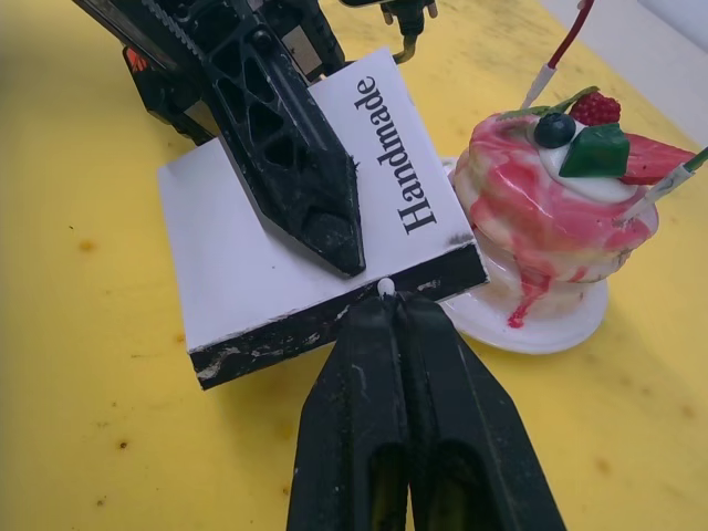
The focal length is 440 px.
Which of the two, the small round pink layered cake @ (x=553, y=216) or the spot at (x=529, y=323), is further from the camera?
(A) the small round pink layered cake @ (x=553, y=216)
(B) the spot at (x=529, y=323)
(B) the spot at (x=529, y=323)
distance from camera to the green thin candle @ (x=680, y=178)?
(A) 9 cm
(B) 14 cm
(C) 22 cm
(B) 14 cm
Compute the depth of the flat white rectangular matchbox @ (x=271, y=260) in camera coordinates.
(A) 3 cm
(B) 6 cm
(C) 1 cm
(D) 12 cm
(D) 12 cm
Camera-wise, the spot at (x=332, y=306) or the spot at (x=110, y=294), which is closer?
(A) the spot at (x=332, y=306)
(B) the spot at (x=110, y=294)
(A) the spot at (x=332, y=306)
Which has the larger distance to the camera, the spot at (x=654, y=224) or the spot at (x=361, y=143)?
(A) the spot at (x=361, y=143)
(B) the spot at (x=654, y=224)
(B) the spot at (x=654, y=224)
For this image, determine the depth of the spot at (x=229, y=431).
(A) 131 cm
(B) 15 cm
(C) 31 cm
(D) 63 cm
(B) 15 cm
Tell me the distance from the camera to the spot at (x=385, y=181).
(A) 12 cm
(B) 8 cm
(A) 12 cm
